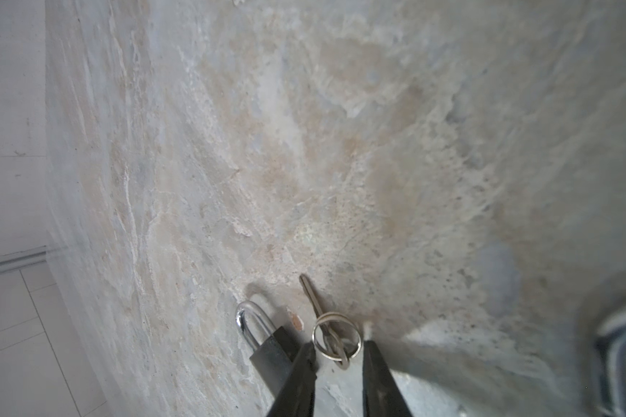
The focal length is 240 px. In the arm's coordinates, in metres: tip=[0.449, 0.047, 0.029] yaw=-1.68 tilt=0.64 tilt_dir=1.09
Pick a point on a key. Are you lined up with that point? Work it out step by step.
Key: at (332, 341)
Going straight down, the gripper lands at: (340, 345)
Error right in the image ≈ -0.003 m
Error up in the image ≈ 0.001 m
Image right, in the arm's axes = (cos(yaw), sin(yaw)) = (cos(-1.68), sin(-1.68)) = (-0.109, -0.994)
Image up, in the arm's axes = (-sin(yaw), cos(yaw)) = (0.994, -0.109)
Move = error right × image right + error up × image up = -0.003 × (-0.109, -0.994) + 0.001 × (0.994, -0.109) = (0.001, 0.003) m
Goal = tip + move = (0.449, 0.047) + (0.001, 0.003) = (0.450, 0.050) m
Distance to move = √(0.001² + 0.003²) = 0.003 m
Lined up (within 0.02 m)? 0.003 < 0.02, so yes
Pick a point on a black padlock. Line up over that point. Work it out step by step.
Black padlock: at (272, 358)
Going straight down, the gripper lands at: (340, 345)
Error right in the image ≈ -0.032 m
Error up in the image ≈ -0.015 m
Image right, in the arm's axes = (cos(yaw), sin(yaw)) = (cos(-1.68), sin(-1.68)) = (-0.109, -0.994)
Image up, in the arm's axes = (-sin(yaw), cos(yaw)) = (0.994, -0.109)
Move = error right × image right + error up × image up = -0.032 × (-0.109, -0.994) + (-0.015) × (0.994, -0.109) = (-0.011, 0.033) m
Goal = tip + move = (0.449, 0.047) + (-0.011, 0.033) = (0.438, 0.080) m
Distance to move = √((-0.011)² + 0.033²) = 0.035 m
Already lined up (within 0.02 m)? 0.035 ≥ 0.02, so no
